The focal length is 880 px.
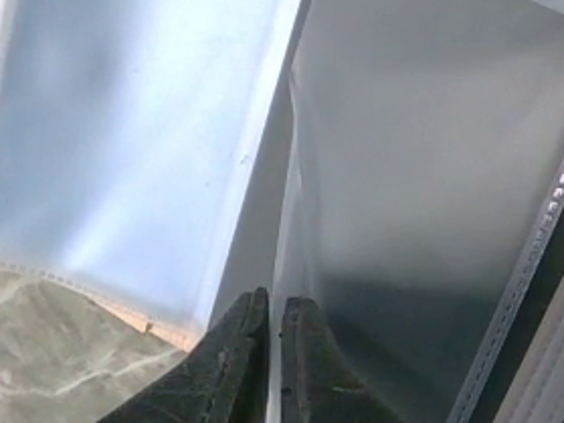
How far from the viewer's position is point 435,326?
140 mm

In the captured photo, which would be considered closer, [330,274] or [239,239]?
[330,274]

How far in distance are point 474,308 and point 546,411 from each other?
26 mm

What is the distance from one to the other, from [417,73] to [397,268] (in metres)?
0.03

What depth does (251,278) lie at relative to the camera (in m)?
0.17

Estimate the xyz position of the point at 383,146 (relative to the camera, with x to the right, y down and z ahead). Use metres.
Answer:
(0.016, -0.010, 0.140)

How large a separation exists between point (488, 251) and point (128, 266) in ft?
0.28

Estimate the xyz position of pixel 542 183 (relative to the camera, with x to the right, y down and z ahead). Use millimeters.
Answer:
(38, -4, 125)

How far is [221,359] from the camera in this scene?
111 millimetres

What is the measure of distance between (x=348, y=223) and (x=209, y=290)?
0.05 m

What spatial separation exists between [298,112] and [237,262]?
0.121 ft

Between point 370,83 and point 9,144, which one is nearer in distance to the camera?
point 370,83

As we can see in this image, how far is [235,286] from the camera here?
173mm

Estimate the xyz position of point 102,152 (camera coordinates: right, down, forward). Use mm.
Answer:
(-37, -12, 180)

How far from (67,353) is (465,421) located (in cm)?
11.8

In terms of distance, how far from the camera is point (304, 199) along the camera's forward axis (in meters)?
0.15

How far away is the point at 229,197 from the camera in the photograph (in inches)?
6.80

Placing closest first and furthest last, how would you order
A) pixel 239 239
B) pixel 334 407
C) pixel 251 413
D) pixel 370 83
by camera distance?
1. pixel 334 407
2. pixel 251 413
3. pixel 370 83
4. pixel 239 239

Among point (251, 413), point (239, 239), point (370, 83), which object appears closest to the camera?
point (251, 413)

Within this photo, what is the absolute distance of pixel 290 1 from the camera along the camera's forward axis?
6.11 inches

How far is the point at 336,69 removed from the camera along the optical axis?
14.3 cm

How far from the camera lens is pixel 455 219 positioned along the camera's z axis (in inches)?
5.29
